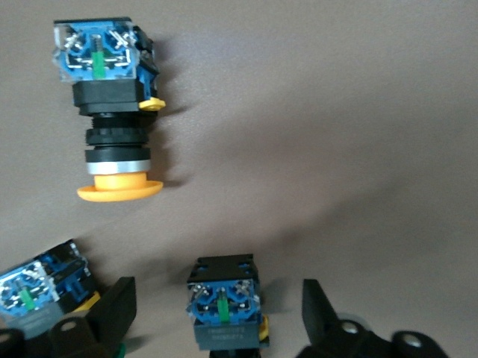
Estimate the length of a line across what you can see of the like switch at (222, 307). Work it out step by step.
Real span: about 3.6 cm
Opposite edges: (187, 310), (260, 305)
Apparent span = sqrt((260 - 187)^2 + (310 - 305)^2) = 73 px
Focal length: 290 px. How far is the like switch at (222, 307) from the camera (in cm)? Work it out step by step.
Distance = focal length * real span / apparent span = 290 * 3.6 / 73 = 14.3 cm
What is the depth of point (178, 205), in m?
0.163
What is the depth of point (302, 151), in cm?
15.3
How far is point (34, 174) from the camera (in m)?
0.164
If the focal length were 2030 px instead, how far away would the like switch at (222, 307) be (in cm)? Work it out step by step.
Distance = focal length * real span / apparent span = 2030 * 3.6 / 73 = 100.1 cm
